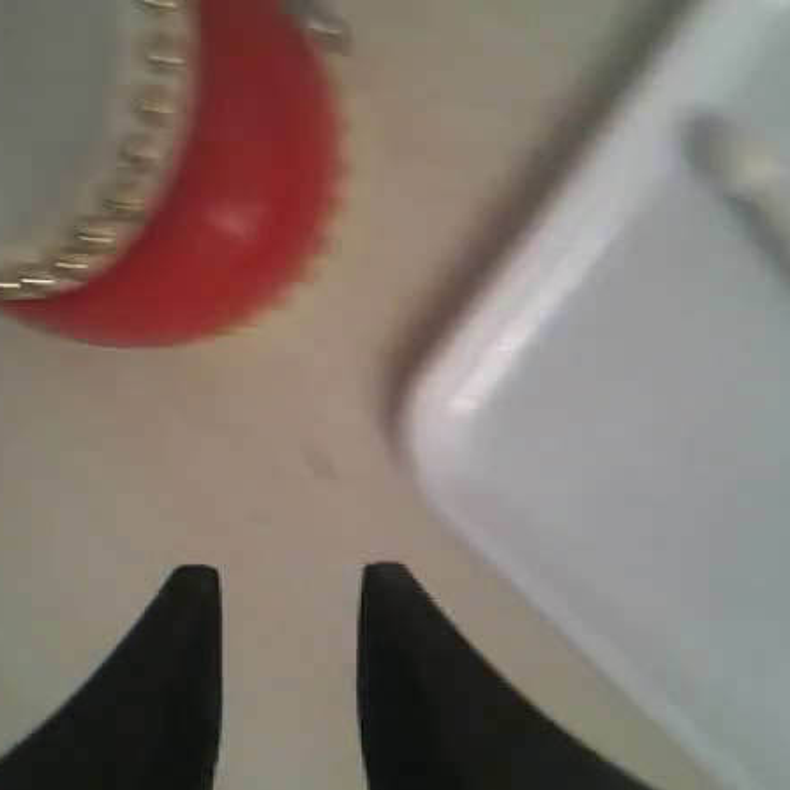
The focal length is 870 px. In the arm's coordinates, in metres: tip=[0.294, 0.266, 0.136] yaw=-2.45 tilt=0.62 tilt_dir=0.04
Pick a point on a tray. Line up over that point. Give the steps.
Tray: at (655, 459)
Going straight down, the gripper lands at: (541, 511)
Offset right in the image ≈ 0.030 m
Offset up in the image ≈ 0.016 m
Image right, in the arm's axes = (cos(yaw), sin(yaw)) = (cos(-2.45), sin(-2.45)) = (-0.770, -0.638)
Image up, in the arm's axes = (-sin(yaw), cos(yaw)) = (0.638, -0.770)
Move = offset right × image right + offset up × image up = 0.030 × (-0.770, -0.638) + 0.016 × (0.638, -0.770) = (-0.013, -0.031) m
Target = tip + move = (0.294, 0.266) + (-0.013, -0.031) = (0.281, 0.235) m
Length of the move = √((-0.013)² + (-0.031)²) = 0.034 m
Already lined up (within 0.02 m)? 0.034 ≥ 0.02, so no
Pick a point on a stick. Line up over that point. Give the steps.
Stick: at (782, 201)
Going straight down, the gripper lands at: (541, 511)
Offset right in the image ≈ 0.060 m
Offset up in the image ≈ 0.087 m
Image right, in the arm's axes = (cos(yaw), sin(yaw)) = (cos(-2.45), sin(-2.45)) = (-0.770, -0.638)
Image up, in the arm's axes = (-sin(yaw), cos(yaw)) = (0.638, -0.770)
Move = offset right × image right + offset up × image up = 0.060 × (-0.770, -0.638) + 0.087 × (0.638, -0.770) = (0.009, -0.105) m
Target = tip + move = (0.294, 0.266) + (0.009, -0.105) = (0.303, 0.161) m
Length of the move = √(0.009² + (-0.105)²) = 0.105 m
Already lined up (within 0.02 m)? 0.105 ≥ 0.02, so no
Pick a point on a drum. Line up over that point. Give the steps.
Drum: at (134, 194)
Going straight down, the gripper lands at: (541, 511)
Offset right in the image ≈ -0.079 m
Offset up in the image ≈ 0.081 m
Image right, in the arm's axes = (cos(yaw), sin(yaw)) = (cos(-2.45), sin(-2.45)) = (-0.770, -0.638)
Image up, in the arm's axes = (-sin(yaw), cos(yaw)) = (0.638, -0.770)
Move = offset right × image right + offset up × image up = -0.079 × (-0.770, -0.638) + 0.081 × (0.638, -0.770) = (0.113, -0.012) m
Target = tip + move = (0.294, 0.266) + (0.113, -0.012) = (0.407, 0.254) m
Length of the move = √(0.113² + (-0.012)²) = 0.114 m
Already lined up (within 0.02 m)? 0.114 ≥ 0.02, so no
